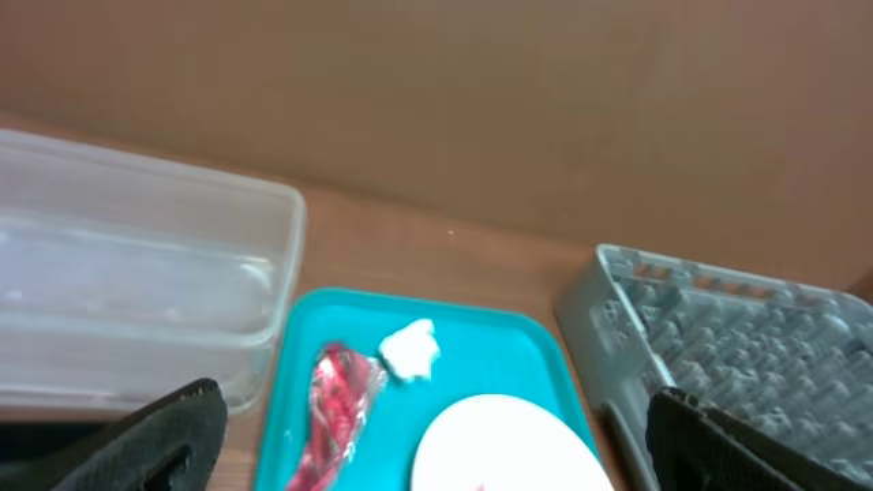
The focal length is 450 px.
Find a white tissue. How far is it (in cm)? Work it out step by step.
Position in the image: (407, 348)
Edge pixels: (401, 329), (429, 377)
Span in the image = √((429 − 401)² + (377 − 329)²) = 56 px
Physical span ≈ 5.4 cm
Distance from the camera = focal length × physical span ÷ span in the image = 450 × 5.4 ÷ 56 = 43.4 cm
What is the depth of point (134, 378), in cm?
32.5
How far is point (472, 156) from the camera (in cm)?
61.6
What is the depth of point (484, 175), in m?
0.637
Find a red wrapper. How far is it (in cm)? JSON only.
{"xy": [349, 375], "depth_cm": 39.6}
